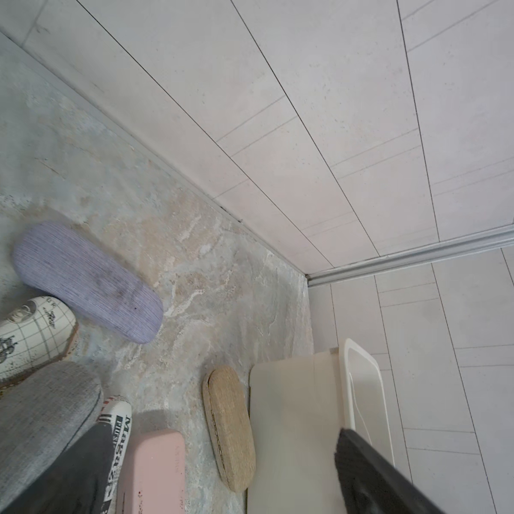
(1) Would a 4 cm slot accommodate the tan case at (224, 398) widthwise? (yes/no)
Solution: No
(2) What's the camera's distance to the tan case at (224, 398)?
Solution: 38.4 cm
